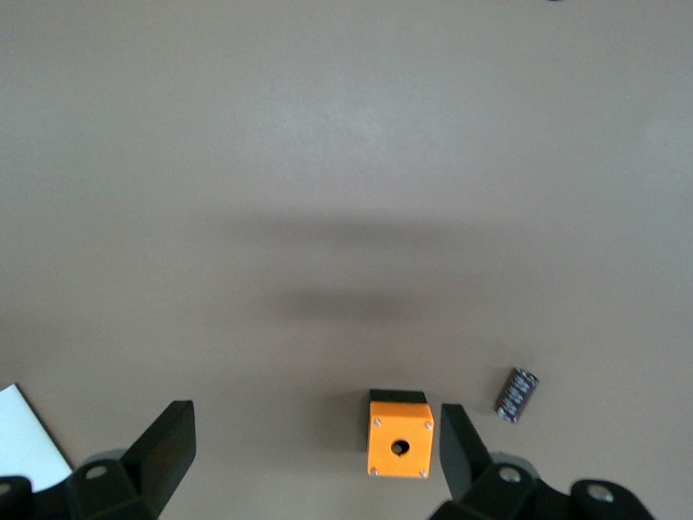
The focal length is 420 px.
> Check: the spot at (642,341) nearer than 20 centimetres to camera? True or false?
False
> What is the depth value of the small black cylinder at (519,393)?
51.1 centimetres
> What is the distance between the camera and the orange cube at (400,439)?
48.4 centimetres
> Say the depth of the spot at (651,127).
46.8 centimetres
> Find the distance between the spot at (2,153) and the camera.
47.7 centimetres
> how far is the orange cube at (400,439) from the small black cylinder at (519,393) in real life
15.8 centimetres
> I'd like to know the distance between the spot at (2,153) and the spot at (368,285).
44.9 centimetres
